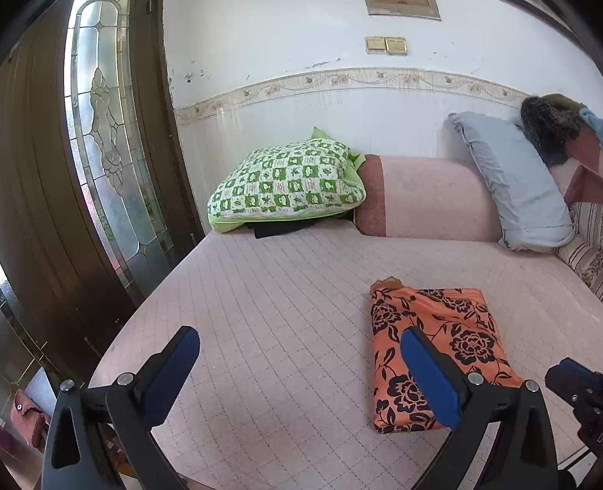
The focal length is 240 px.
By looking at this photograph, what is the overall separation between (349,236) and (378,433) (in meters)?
0.594

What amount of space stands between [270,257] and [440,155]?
2.768ft

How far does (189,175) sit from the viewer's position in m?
1.174

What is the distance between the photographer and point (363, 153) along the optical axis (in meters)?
0.971

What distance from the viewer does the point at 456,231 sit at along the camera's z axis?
2.239 ft

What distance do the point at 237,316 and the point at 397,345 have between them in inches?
13.12

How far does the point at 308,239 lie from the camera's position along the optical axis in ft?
2.433

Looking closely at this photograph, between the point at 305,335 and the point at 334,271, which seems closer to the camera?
the point at 305,335

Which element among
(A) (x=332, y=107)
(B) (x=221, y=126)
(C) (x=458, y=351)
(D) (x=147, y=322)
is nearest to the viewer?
(C) (x=458, y=351)

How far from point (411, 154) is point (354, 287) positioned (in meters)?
0.716

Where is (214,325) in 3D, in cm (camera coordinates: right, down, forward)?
(-18.5, 16.9, 46.4)

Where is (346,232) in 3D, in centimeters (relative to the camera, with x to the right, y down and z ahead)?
(14.8, -4.0, 77.6)

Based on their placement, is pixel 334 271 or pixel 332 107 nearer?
pixel 334 271

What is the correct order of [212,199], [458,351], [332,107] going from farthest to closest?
[332,107], [212,199], [458,351]

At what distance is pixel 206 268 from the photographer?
0.671 m

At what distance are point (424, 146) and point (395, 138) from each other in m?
0.134

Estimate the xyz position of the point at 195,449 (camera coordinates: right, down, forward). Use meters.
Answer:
(-0.155, 0.294, 0.227)

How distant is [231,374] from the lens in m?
0.354

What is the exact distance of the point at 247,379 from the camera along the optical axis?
0.344m

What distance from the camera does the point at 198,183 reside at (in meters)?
1.234

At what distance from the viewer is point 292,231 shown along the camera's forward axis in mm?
787

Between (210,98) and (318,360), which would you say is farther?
(210,98)

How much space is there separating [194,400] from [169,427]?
7.0 centimetres
